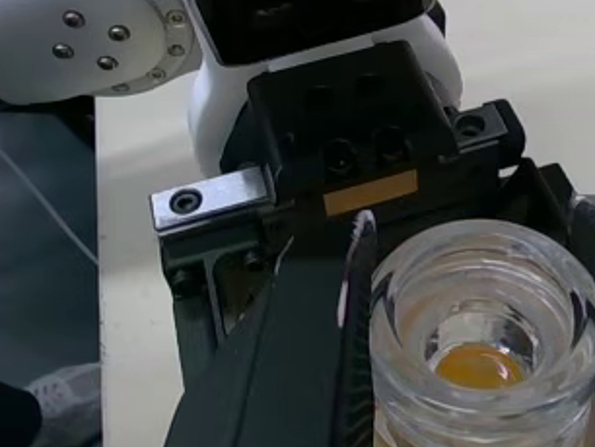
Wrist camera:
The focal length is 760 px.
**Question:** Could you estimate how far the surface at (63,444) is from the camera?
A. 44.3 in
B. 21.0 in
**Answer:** A

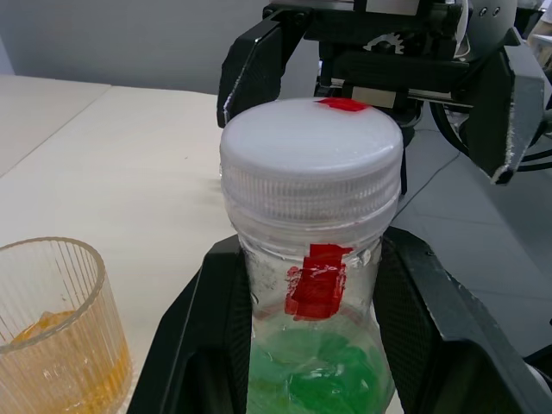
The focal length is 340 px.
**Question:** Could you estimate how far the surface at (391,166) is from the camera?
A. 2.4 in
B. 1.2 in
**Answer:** A

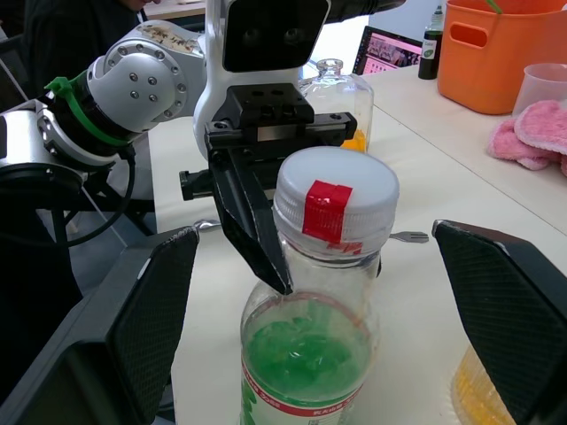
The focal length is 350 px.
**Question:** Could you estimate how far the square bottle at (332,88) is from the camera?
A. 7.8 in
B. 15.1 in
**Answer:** B

